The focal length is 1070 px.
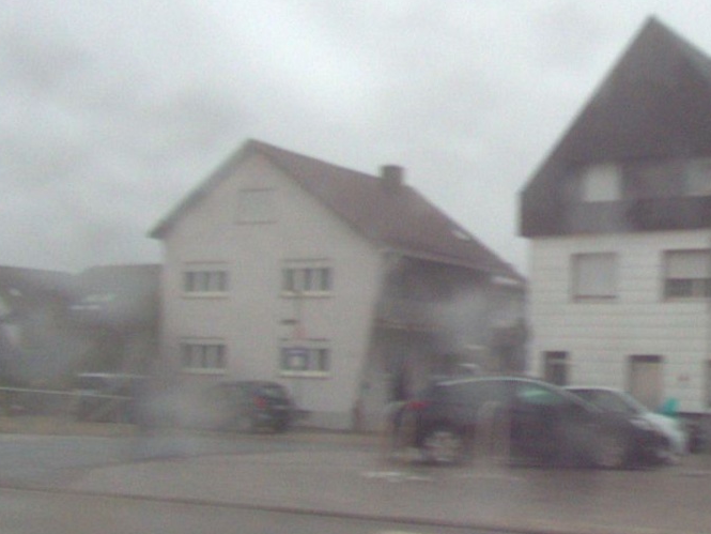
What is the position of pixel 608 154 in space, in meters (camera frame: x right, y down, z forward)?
(7.79, -3.39, 32.51)

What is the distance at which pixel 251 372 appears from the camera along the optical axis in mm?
39921

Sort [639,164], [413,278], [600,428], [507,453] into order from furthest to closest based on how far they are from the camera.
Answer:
[413,278] → [639,164] → [600,428] → [507,453]

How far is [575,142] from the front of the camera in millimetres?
33241

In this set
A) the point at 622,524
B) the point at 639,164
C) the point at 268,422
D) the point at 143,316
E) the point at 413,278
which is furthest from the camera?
the point at 143,316

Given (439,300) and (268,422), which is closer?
(268,422)

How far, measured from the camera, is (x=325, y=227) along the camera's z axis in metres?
38.6

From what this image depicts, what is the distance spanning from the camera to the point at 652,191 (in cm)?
3154

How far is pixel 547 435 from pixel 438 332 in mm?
23311

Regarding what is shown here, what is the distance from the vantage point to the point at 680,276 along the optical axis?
30.8 meters

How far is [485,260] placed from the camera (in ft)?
144

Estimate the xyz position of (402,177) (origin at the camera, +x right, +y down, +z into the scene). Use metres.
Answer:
(2.05, -3.65, 45.71)

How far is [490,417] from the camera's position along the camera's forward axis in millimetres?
16250

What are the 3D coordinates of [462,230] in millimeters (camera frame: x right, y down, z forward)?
(4655, -1544, 46559)

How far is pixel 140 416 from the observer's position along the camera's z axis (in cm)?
3128

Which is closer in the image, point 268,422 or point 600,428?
point 600,428

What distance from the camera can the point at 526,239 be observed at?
34384mm

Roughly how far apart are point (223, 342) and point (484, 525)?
31729mm

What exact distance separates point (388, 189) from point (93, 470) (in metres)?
30.7

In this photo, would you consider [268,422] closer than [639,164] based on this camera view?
No

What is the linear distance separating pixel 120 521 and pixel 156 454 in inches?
283

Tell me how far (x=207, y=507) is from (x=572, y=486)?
4.40m

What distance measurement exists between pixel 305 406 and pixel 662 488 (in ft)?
86.9
